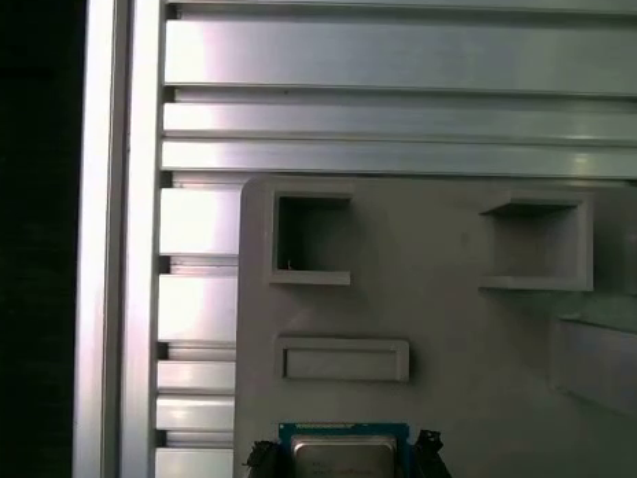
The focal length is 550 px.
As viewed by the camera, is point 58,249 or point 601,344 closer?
point 601,344

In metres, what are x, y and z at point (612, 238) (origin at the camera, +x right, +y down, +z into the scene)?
(0.136, 0.000, 0.251)

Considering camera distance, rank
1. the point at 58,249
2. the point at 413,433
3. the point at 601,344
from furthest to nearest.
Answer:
the point at 58,249
the point at 413,433
the point at 601,344

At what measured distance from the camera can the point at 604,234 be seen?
25.1 cm

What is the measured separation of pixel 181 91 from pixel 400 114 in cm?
10.4

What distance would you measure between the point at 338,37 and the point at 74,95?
39.76 inches

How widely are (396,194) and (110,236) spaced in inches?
5.25

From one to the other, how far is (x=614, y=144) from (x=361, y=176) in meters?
0.121

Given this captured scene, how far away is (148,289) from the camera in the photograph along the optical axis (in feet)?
0.823

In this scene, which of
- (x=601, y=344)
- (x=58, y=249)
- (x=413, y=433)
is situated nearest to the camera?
(x=601, y=344)

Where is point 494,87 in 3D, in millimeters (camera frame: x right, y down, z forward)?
(83, -72, 259)

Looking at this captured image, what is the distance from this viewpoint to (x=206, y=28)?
25.8cm

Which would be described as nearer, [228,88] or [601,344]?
[601,344]

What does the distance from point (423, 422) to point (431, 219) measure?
9.2 cm

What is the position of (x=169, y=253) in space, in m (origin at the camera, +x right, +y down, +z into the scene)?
(-0.070, 0.007, 0.253)

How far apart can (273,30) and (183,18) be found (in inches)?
1.76

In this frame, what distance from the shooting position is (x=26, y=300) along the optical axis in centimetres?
108.8

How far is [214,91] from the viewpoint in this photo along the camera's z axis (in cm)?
26.0

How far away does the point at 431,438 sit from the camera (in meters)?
0.157

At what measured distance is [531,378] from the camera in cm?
24.6

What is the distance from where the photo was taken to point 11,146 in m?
1.104

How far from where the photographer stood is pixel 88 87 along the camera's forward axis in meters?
0.254
